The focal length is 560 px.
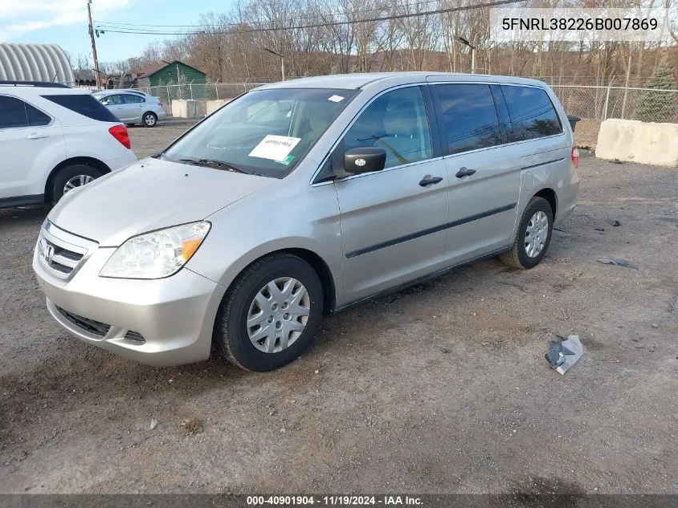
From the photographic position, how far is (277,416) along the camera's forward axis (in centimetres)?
311

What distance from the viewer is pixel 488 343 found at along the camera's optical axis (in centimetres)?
401

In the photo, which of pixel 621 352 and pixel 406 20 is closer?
pixel 621 352

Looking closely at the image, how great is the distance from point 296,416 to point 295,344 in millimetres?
590

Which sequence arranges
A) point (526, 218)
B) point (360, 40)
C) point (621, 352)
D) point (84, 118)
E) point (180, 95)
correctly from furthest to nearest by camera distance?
point (360, 40), point (180, 95), point (84, 118), point (526, 218), point (621, 352)

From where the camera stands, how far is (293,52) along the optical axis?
4881 cm

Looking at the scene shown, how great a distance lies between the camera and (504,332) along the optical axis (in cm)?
418

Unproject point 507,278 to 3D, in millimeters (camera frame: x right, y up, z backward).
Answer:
(1609, -230, -5329)

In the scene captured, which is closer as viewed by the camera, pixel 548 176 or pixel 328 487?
pixel 328 487

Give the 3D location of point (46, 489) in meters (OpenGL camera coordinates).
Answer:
(-1.34, -1.08, -2.56)

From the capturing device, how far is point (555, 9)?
27508mm

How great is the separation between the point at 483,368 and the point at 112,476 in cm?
228

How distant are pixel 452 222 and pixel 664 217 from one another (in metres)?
4.85

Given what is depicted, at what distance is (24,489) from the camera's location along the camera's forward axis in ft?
8.38

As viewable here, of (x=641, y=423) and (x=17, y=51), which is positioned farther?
(x=17, y=51)

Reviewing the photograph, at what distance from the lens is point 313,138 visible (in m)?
3.70

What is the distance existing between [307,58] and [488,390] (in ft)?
160

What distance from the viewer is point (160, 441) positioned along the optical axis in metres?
2.89

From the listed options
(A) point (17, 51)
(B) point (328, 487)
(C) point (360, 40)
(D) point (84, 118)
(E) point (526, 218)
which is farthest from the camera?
(C) point (360, 40)

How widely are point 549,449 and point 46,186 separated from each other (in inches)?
261

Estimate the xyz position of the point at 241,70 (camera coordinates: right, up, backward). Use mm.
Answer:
(-9408, 17732, -53712)

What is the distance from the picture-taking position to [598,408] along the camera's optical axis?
3212 millimetres

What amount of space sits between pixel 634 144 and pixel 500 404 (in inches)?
441
